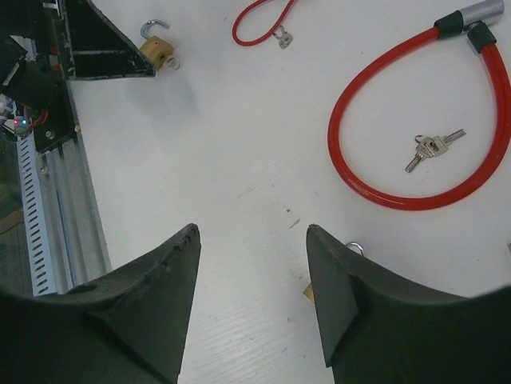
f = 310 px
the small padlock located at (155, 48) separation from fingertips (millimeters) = 407
